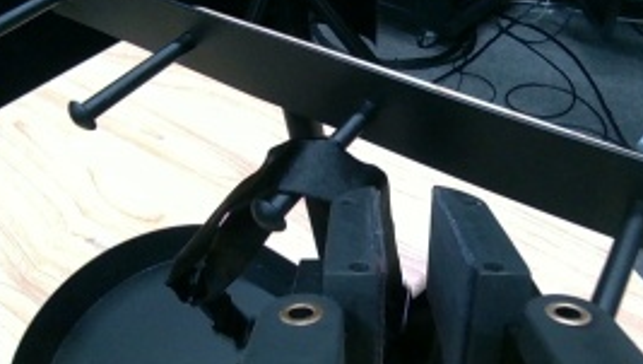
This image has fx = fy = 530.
deeper object, the peg @ (350, 128) vs the strap @ (316, 169) = The peg.
pixel (121, 283) depth estimate = 33.7 centimeters.
measured distance pixel (629, 10) to the strap @ (316, 169) = 190.0 centimeters.
pixel (8, 203) distance to camera = 41.4 centimeters.
pixel (99, 15) depth (from camera) = 19.2 centimeters.
